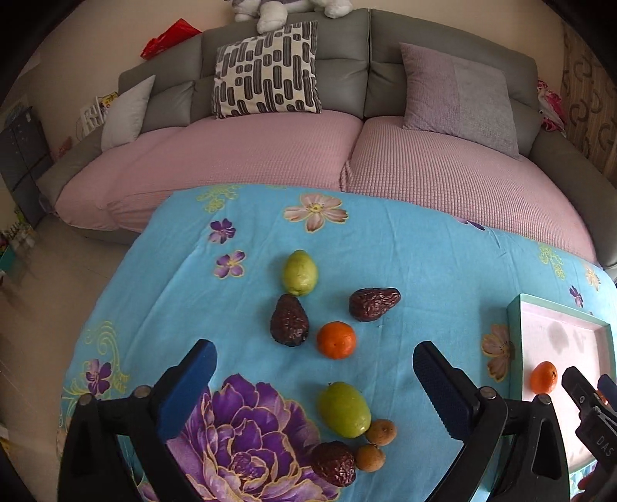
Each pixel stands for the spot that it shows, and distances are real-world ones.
Distance, the spot at x=454, y=283 to the spot at x=412, y=180?

23.8 centimetres

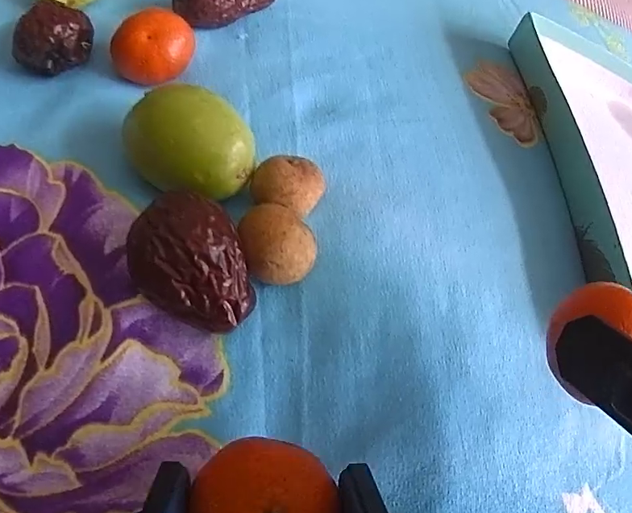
Distance, the spot at x=355, y=447 to the spot at x=438, y=34?

24.7 centimetres

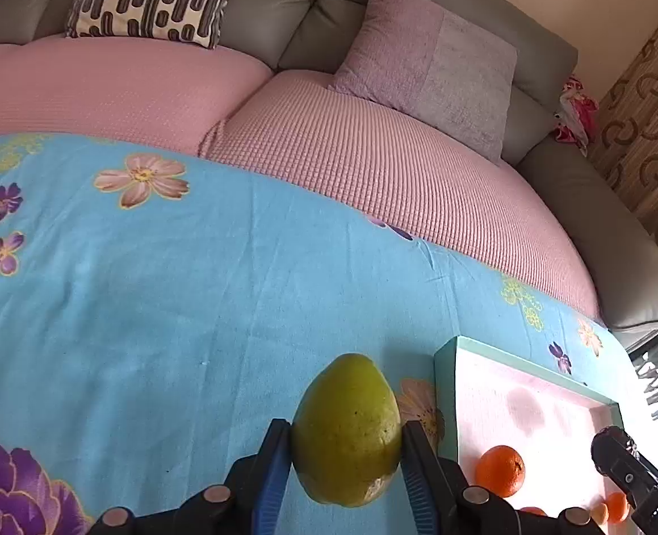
Distance, the spot at x=426, y=383 to the spot at x=107, y=341?

22.9 centimetres

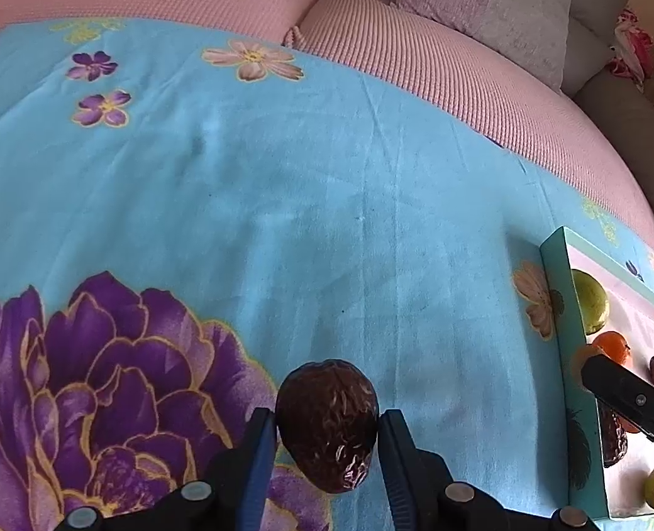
Distance, the spot at x=135, y=89 to the spot at x=605, y=462?

40.2 centimetres

